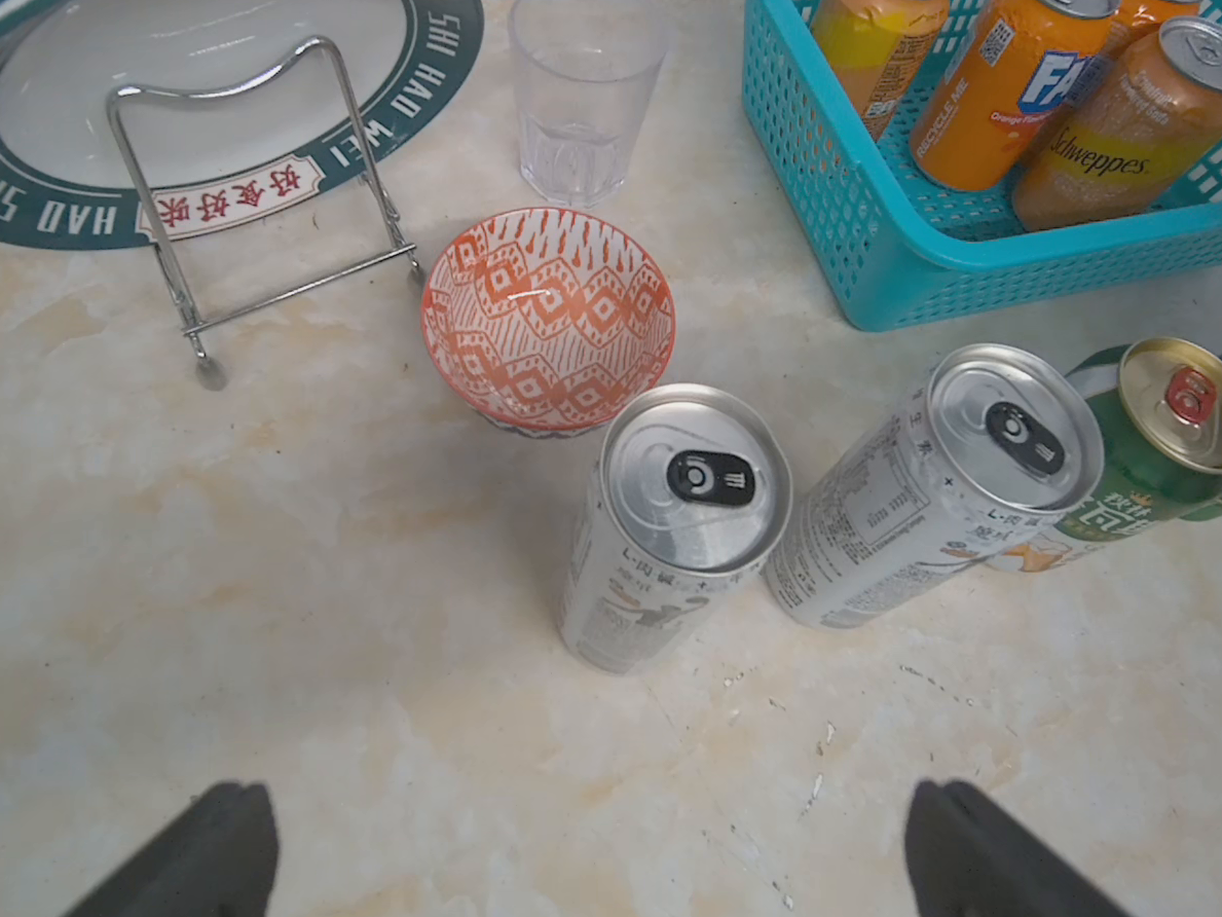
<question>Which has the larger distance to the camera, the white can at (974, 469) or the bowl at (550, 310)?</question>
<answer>the bowl</answer>
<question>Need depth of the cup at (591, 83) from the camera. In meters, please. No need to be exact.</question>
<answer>about 0.33 m</answer>
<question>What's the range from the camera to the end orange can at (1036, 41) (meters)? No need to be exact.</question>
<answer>about 0.36 m</answer>
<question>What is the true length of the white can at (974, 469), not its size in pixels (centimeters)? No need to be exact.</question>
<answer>about 14 cm</answer>
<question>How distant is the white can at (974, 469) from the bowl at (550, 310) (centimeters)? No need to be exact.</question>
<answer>about 21 cm</answer>
